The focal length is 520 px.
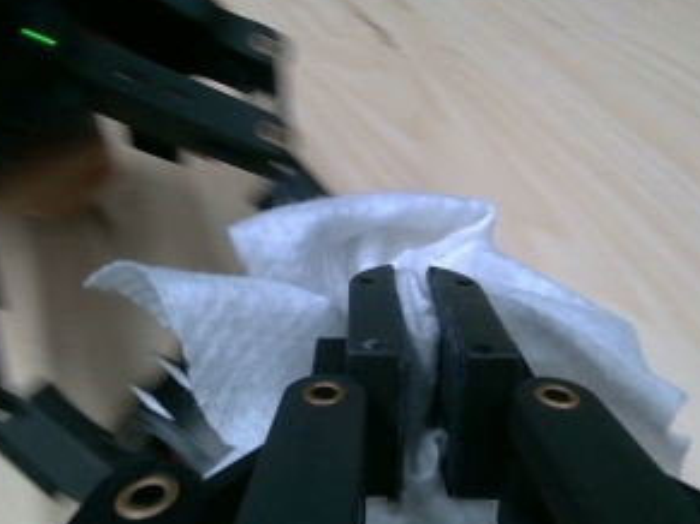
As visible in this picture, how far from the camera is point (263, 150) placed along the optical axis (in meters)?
0.126

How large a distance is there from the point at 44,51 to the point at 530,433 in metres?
0.116

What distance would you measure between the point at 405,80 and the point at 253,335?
0.189 metres

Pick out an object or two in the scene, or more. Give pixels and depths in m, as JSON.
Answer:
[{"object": "white tissue", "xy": [282, 332], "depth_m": 0.090}]

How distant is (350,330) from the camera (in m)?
0.077

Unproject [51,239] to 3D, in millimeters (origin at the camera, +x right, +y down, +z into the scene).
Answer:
(-112, -9, 198)

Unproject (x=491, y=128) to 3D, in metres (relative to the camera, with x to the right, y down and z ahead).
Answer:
(0.060, -0.056, 0.220)

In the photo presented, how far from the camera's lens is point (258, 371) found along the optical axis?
90 millimetres

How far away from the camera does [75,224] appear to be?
202 millimetres

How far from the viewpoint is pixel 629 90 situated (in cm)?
23.0

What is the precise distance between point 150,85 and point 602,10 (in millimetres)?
251

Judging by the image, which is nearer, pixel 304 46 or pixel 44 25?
pixel 44 25

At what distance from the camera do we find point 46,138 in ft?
0.446

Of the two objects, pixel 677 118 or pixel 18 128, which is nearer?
pixel 18 128

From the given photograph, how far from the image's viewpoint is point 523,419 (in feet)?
0.207

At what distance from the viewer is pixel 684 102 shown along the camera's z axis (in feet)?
0.730

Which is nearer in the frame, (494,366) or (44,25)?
(494,366)

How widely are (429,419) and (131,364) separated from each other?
0.114 metres
